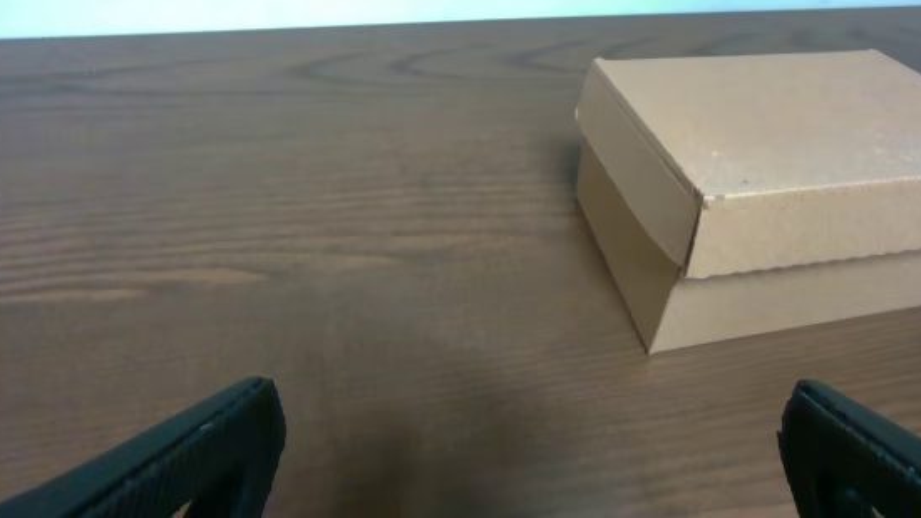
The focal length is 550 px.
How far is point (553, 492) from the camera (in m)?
0.226
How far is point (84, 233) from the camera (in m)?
0.319
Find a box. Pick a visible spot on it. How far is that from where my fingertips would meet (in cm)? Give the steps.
Where the fingertips would meet: at (522, 409), depth ≈ 9.5 cm
Box: at (804, 188), depth ≈ 21.9 cm
Forward = object depth - fingertip depth = 21.9 - 9.5 = 12.4 cm
Right of the fingertips ≈ 11.3 cm
Down from the fingertips ≈ -4.5 cm
Total distance = √(forward² + right² + down²) = √(12.4² + 11.3² + (-4.5)²) = 17.4 cm
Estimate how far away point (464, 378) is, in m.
0.265
